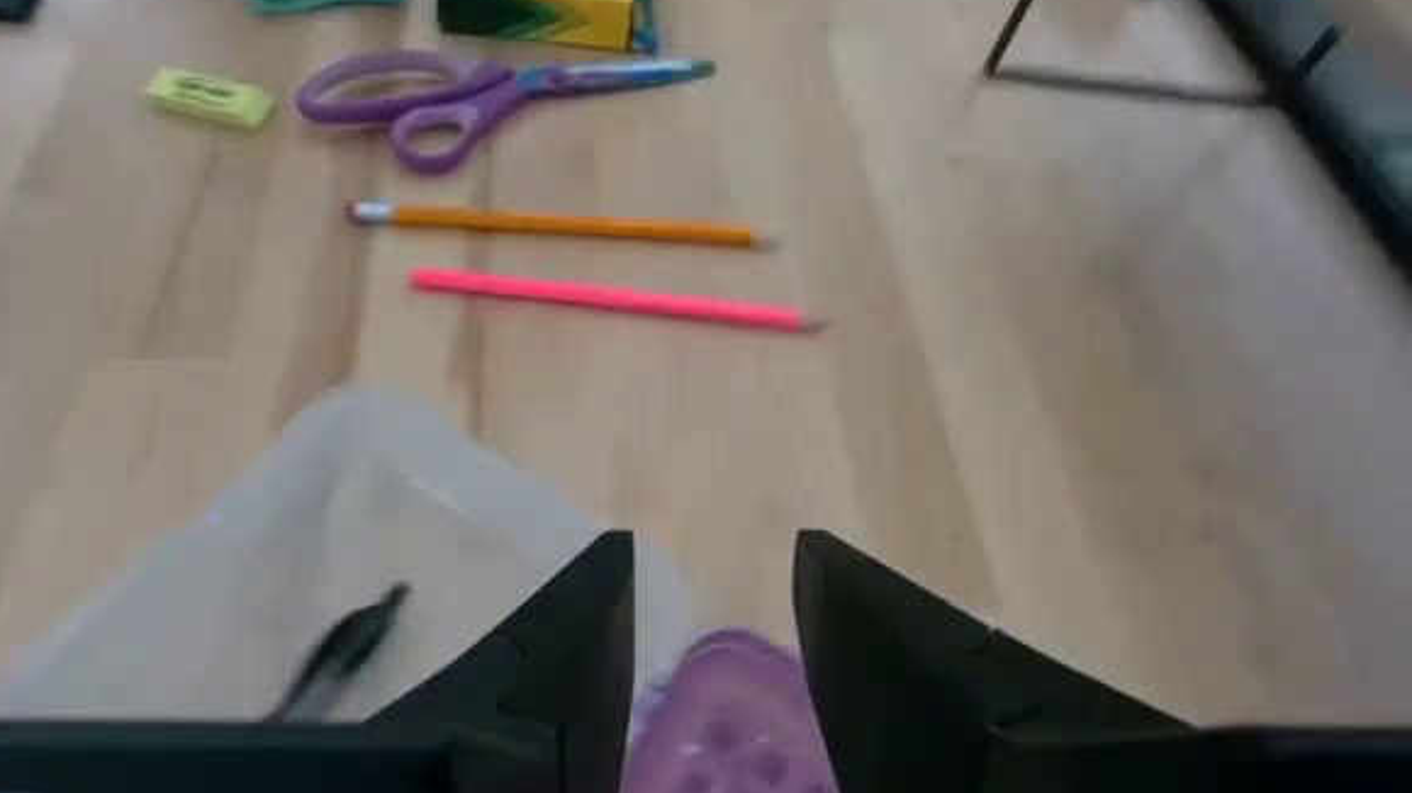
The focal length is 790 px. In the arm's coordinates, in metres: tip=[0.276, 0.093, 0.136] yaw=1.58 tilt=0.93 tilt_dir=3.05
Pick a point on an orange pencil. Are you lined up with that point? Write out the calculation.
Orange pencil: pixel (371, 212)
Going straight down, the gripper lands at: (606, 750)
Offset right in the image ≈ -0.103 m
Offset up in the image ≈ 0.205 m
Image right, in the arm's axes = (cos(yaw), sin(yaw)) = (cos(1.58), sin(1.58)) = (-0.009, 1.000)
Image up, in the arm's axes = (-sin(yaw), cos(yaw)) = (-1.000, -0.009)
Move = offset right * image right + offset up * image up = -0.103 * (-0.009, 1.000) + 0.205 * (-1.000, -0.009) = (-0.204, -0.105) m
Target = tip + move = (0.276, 0.093) + (-0.204, -0.105) = (0.072, -0.012) m
Distance to move = sqrt((-0.204)^2 + (-0.105)^2) = 0.229 m
Lined up (within 0.02 m)? 0.229 >= 0.02, so no
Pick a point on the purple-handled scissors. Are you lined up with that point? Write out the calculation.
Purple-handled scissors: pixel (468, 105)
Going straight down, the gripper lands at: (606, 750)
Offset right in the image ≈ -0.071 m
Offset up in the image ≈ 0.275 m
Image right, in the arm's axes = (cos(yaw), sin(yaw)) = (cos(1.58), sin(1.58)) = (-0.009, 1.000)
Image up, in the arm's axes = (-sin(yaw), cos(yaw)) = (-1.000, -0.009)
Move = offset right * image right + offset up * image up = -0.071 * (-0.009, 1.000) + 0.275 * (-1.000, -0.009) = (-0.274, -0.073) m
Target = tip + move = (0.276, 0.093) + (-0.274, -0.073) = (0.002, 0.020) m
Distance to move = sqrt((-0.274)^2 + (-0.073)^2) = 0.284 m
Lined up (within 0.02 m)? 0.284 >= 0.02, so no
